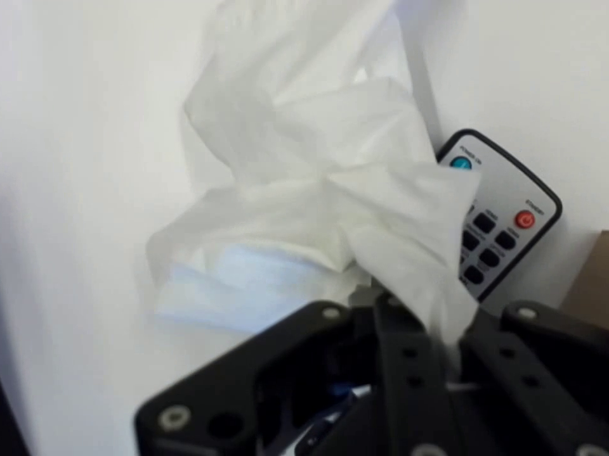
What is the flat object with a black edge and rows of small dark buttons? A remote control
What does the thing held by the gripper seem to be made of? It seems to be made of thin, soft paper or a similar tissue-like material.
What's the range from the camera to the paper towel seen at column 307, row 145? Looks like 15.6 centimeters.
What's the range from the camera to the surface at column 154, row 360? Somewhere near 21.9 centimeters.
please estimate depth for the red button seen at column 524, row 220 About 19.4 centimeters.
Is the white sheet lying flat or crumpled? It is crumpled and bunched up.
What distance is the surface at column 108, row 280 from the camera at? 21.8 centimeters or so.
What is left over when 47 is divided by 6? The remainder is 5, since 6 times 7 is 42.
